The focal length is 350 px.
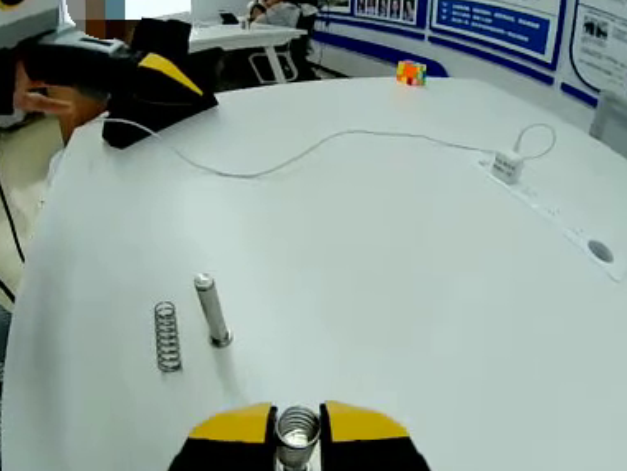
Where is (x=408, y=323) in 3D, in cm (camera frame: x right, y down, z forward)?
(6.9, 6.3, 23.9)

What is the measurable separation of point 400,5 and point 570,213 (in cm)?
301.7

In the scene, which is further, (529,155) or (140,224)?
(529,155)

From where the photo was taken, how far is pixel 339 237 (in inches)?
12.36

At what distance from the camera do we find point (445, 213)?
1.156ft

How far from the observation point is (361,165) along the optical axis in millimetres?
427

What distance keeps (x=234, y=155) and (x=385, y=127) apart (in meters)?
0.252

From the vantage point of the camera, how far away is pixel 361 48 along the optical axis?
3.299 meters

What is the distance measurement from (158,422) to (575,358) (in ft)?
0.994

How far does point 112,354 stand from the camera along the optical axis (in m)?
0.204

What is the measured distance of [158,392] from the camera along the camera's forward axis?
0.187m

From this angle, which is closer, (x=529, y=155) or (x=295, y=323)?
(x=295, y=323)

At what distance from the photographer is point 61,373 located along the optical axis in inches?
7.27

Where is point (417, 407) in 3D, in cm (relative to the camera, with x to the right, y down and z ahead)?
(6.4, 10.4, 18.7)

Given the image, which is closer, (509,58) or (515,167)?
(515,167)

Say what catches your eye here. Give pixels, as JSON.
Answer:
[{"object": "half-hidden spring", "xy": [297, 440]}]

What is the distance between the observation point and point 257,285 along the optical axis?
26.4 cm

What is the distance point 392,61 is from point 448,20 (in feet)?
2.758
